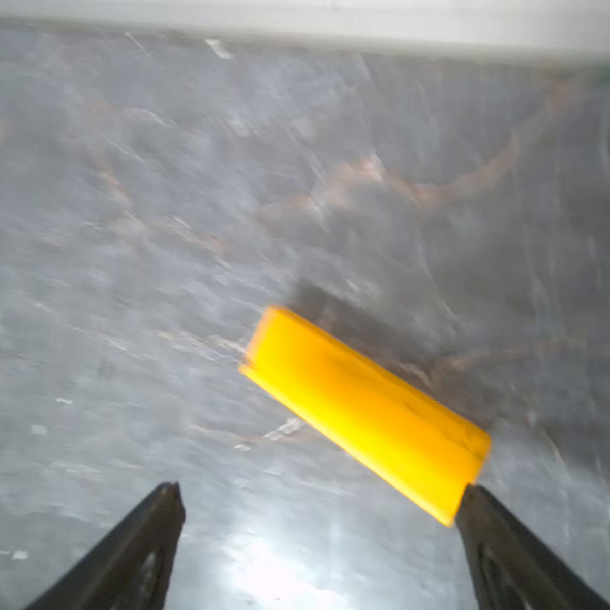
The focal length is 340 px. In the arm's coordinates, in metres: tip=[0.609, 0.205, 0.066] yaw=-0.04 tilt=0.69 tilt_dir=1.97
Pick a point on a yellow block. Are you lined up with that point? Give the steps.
Yellow block: at (395, 428)
Going straight down, the gripper lands at: (364, 457)
Error right in the image ≈ 0.015 m
Error up in the image ≈ 0.015 m
Image right, in the arm's axes = (cos(yaw), sin(yaw)) = (cos(-0.04), sin(-0.04)) = (0.999, -0.040)
Image up, in the arm's axes = (-sin(yaw), cos(yaw)) = (0.040, 0.999)
Move = error right · image right + error up · image up = 0.015 · (0.999, -0.040) + 0.015 · (0.040, 0.999) = (0.016, 0.014) m
Goal = tip + move = (0.609, 0.205) + (0.016, 0.014) = (0.625, 0.219) m
Length of the move = √(0.016² + 0.014²) = 0.021 m
Lined up (within 0.02 m)? 0.021 ≥ 0.02, so no
